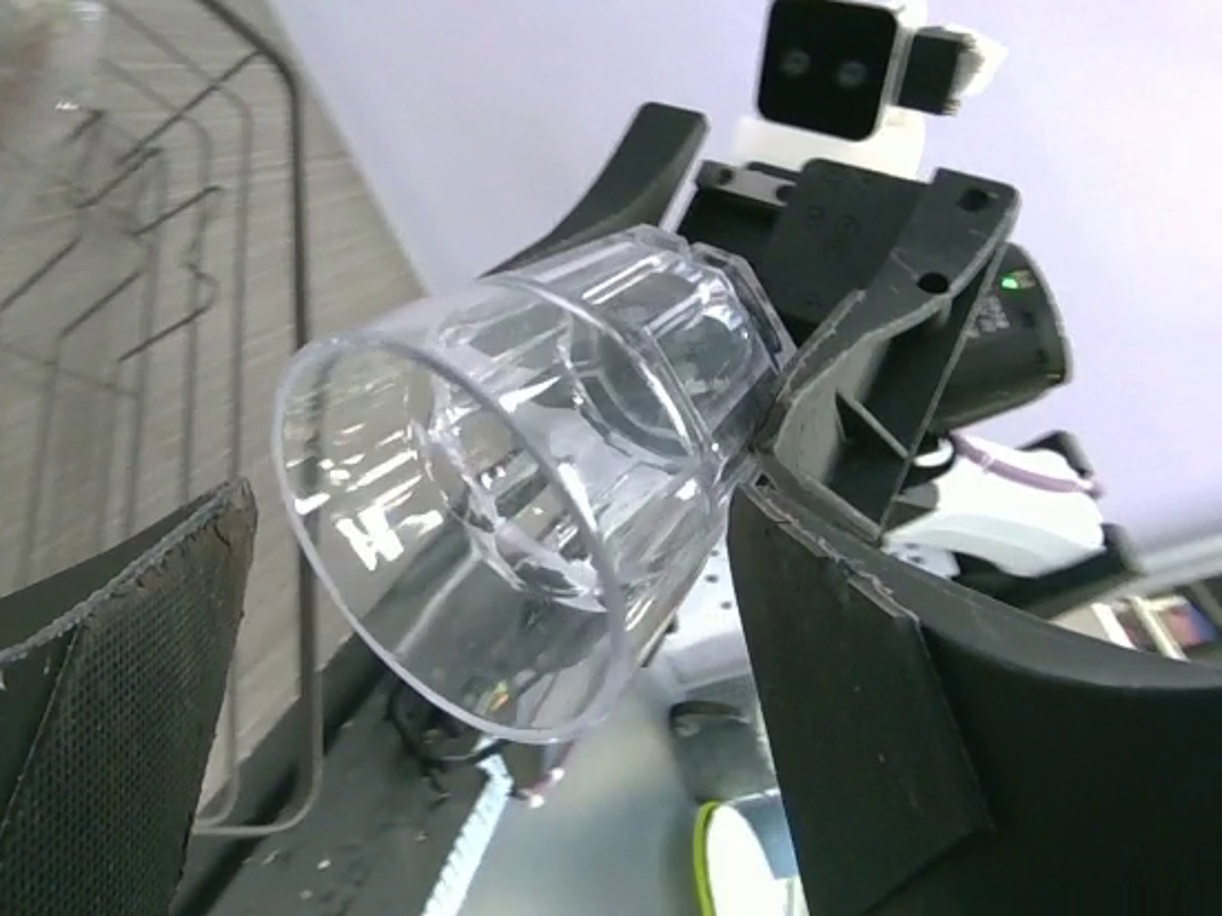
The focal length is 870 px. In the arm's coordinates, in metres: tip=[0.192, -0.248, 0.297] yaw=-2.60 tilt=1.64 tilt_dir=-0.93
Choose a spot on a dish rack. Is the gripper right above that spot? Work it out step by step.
Dish rack: pixel (1, 429)
Spot straight below the gripper: (499, 494)
Gap right in the picture ≈ 0.000 m
Gap up in the picture ≈ 0.171 m
Picture right, in the arm's axes = (cos(yaw), sin(yaw)) = (cos(-2.60), sin(-2.60)) = (-0.857, -0.516)
Picture up, in the arm's axes = (-sin(yaw), cos(yaw)) = (0.516, -0.857)
Move = gap right * picture right + gap up * picture up = 0.000 * (-0.857, -0.516) + 0.171 * (0.516, -0.857) = (0.088, -0.147) m
Target = tip + move = (0.192, -0.248) + (0.088, -0.147) = (0.280, -0.395) m
Length of the move = sqrt(0.088^2 + (-0.147)^2) = 0.171 m
Lined up (within 0.02 m)? 0.171 >= 0.02, so no
